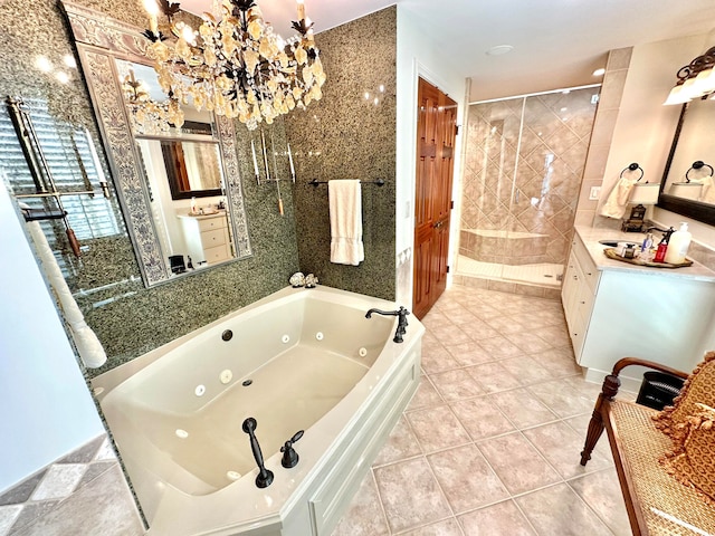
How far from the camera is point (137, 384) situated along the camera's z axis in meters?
1.44

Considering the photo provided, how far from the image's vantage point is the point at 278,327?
224cm

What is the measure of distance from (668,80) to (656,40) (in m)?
0.32

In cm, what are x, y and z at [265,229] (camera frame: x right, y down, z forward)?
(-74, -31, 228)

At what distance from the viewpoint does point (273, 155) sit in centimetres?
224

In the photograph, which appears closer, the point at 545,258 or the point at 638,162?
the point at 638,162

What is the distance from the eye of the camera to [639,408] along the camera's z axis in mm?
1204

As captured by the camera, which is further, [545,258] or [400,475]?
[545,258]

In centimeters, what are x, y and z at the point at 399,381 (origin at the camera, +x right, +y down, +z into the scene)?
(25, 67, 167)

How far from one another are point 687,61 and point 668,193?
999 millimetres

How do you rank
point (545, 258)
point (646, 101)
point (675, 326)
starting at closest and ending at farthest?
point (675, 326) < point (646, 101) < point (545, 258)

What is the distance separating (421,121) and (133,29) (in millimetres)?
1804

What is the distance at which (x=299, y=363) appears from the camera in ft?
7.04

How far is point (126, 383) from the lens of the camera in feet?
4.59

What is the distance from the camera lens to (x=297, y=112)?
221cm

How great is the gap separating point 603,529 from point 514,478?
34 cm

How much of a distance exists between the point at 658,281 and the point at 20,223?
2672 millimetres

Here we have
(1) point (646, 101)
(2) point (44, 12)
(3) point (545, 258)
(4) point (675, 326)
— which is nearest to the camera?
(2) point (44, 12)

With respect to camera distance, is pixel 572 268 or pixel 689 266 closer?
pixel 689 266

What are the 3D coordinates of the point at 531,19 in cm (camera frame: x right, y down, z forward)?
(115, -164, 186)

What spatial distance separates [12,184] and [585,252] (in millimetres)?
3347

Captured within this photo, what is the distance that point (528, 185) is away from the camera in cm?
388

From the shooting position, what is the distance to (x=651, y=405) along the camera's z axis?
1.38 metres
